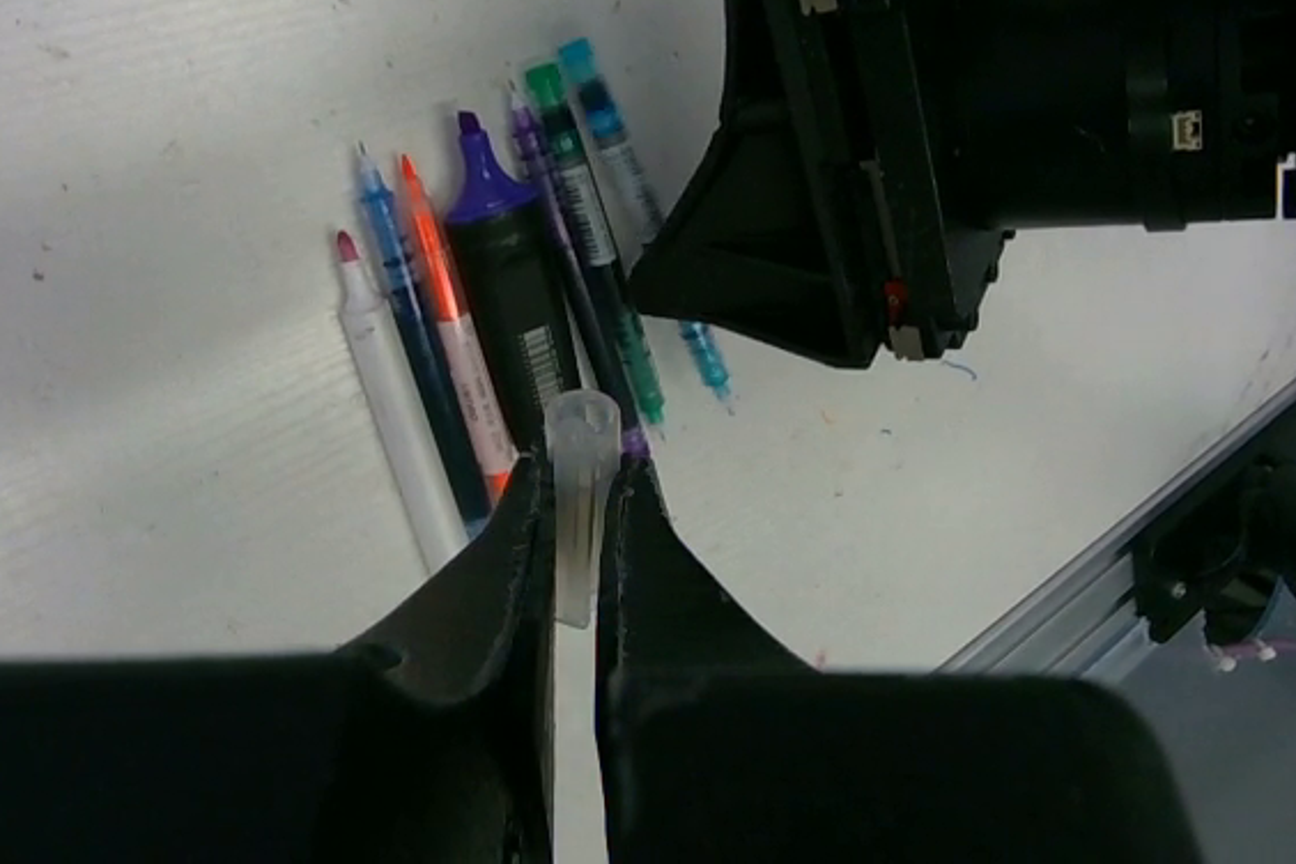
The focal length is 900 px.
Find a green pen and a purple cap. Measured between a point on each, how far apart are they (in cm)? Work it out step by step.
Green pen: pixel (582, 207), depth ≈ 25.8 cm
Purple cap: pixel (490, 196), depth ≈ 23.7 cm
Offset across the image ≈ 2.3 cm
Depth offset = 25.8 − 23.7 = 2.1 cm
Straight-line distance = √(offset across the image² + depth offset²) = √(2.3² + 2.1²) = 3.1 cm
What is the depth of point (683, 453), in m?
0.303
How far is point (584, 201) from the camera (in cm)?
25.7
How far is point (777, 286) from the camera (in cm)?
21.0
